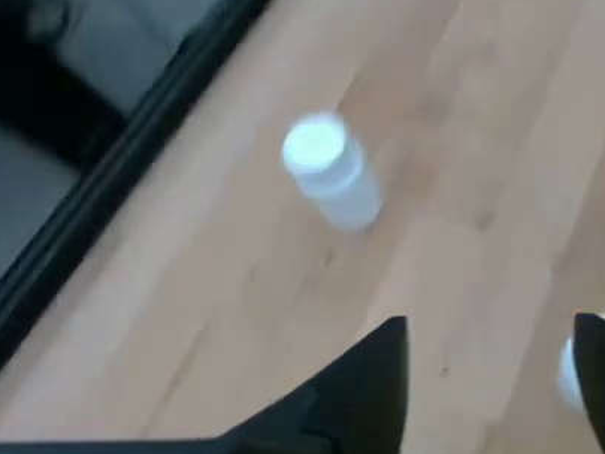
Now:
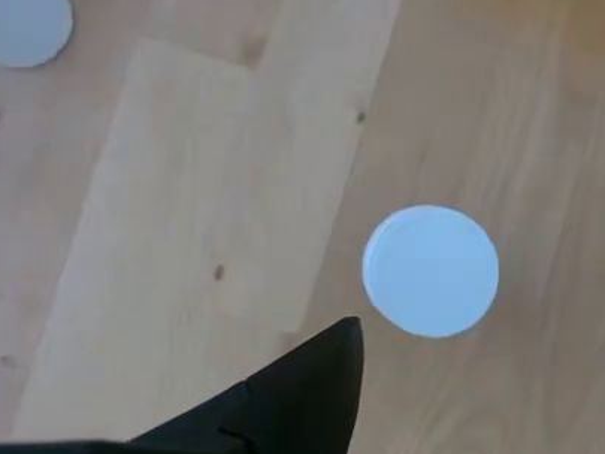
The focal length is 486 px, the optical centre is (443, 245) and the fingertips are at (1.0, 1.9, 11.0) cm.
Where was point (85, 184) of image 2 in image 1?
[371, 300]
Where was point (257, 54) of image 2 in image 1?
[486, 224]
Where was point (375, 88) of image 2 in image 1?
[567, 247]
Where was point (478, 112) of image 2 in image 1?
out of view
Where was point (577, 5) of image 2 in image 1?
out of view
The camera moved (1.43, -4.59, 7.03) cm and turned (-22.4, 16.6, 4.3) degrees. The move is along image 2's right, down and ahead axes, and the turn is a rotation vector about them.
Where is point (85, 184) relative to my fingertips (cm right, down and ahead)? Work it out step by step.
In image 1: (371, 300)
Lens distortion: small
Without the rotation = (371, 300) rotated by (22.4, -16.6, -4.3) degrees = (207, 113)
Parallax in x = 207 − 85 = 122 px
Pixels from centre = 207 − 443 = -236 px
Depth = (focal length × move right − pixels from centre × move ahead) / parallax = (486 × 1.43 − (-236) × 7.03) / 122 = (694.98 − (-1659.08)) / 122 = 2354.06 / 122 = 19.3 cm
Right of the camera ≈ -14.4 cm
Down from the camera ≈ -2.5 cm
Offset = (right, down, depth) − fingertips = (-14.4, -2.5, 19.3) − (1.0, 1.9, 11.0) = (-15.4, -4.4, 8.3) cm
Would the fingertips close on that exact spot? no
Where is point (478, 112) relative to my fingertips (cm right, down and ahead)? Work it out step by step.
In image 1: out of view, so can't triangulate
Depth by eye ≈ 20.9 cm
Right of the camera = (x − centre x) × depth / focal length = (478 − 443) × 20.9 / 486 = 1.5 cm
Down from the camera = (y − centre y) × depth / focal length = (112 − 245) × 20.9 / 486 = -5.7 cm
Offset = (right, down, depth) − fingertips = (1.5, -5.7, 20.9) − (1.0, 1.9, 11.0) = (0.5, -7.6, 9.9) cm
Would the fingertips close on that exact spot? no
